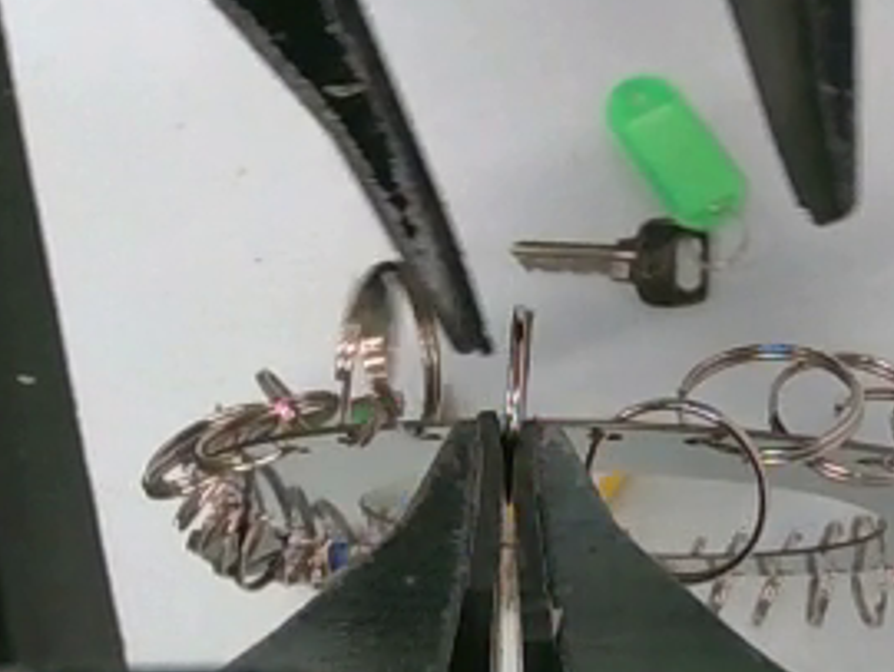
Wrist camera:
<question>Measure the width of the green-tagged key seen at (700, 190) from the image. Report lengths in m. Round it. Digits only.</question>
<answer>0.02</answer>
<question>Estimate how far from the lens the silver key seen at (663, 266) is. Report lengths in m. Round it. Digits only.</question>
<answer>0.34</answer>
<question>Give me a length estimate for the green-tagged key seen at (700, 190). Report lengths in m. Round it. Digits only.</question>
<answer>0.05</answer>
